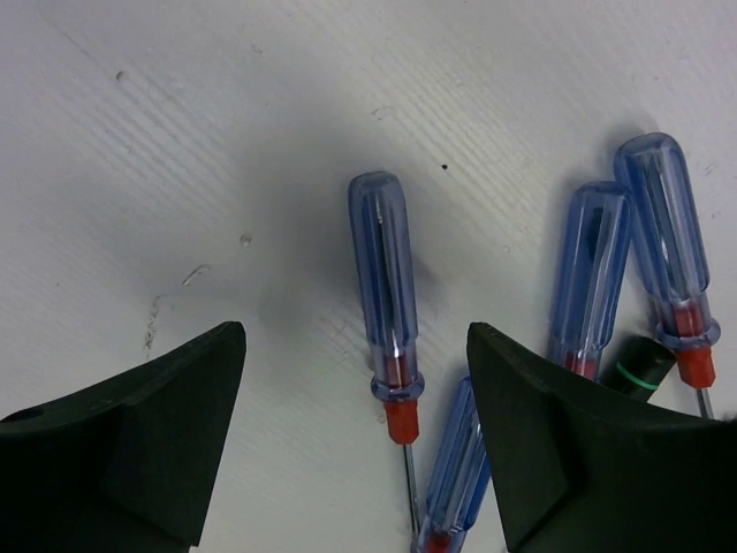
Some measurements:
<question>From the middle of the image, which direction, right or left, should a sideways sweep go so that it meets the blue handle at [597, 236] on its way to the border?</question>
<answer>right</answer>
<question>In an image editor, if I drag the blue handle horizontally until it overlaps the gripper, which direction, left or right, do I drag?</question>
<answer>left</answer>
